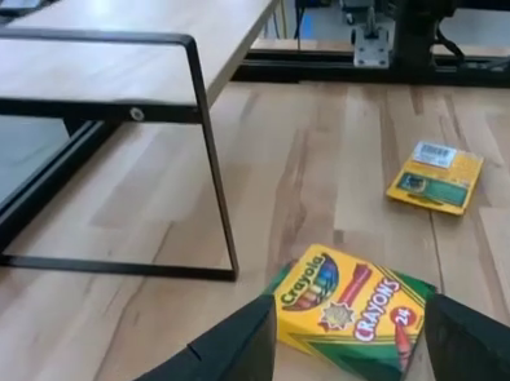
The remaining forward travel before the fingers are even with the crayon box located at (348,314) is 14 cm.
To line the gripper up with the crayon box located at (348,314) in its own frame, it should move 1 cm to the right and 8 cm down.
